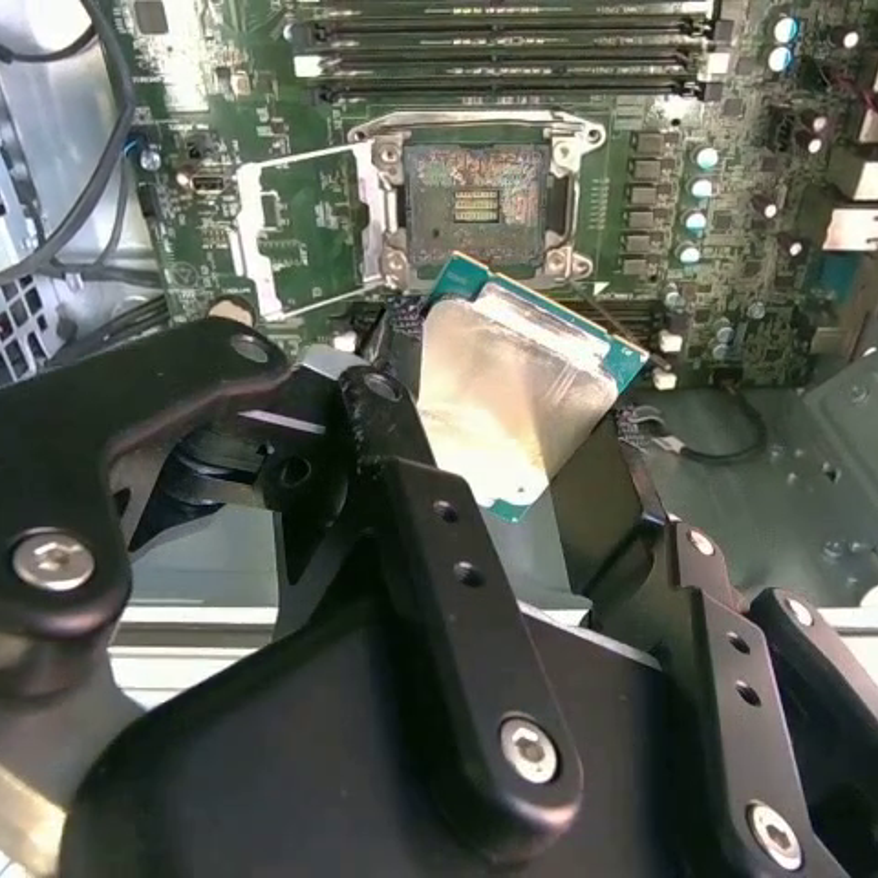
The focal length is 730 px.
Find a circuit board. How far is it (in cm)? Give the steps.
Position in the image: (617, 154)
Endpoints: (139, 192), (827, 192)
Span in pixels = 827 − 139 = 688 px
Real span ≈ 28.3 cm
Distance = focal length × real span / span in pixels = 730 × 28.3 / 688 = 30.0 cm
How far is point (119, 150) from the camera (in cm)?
26.8
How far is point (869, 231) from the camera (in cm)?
27.9
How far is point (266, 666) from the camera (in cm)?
6.6
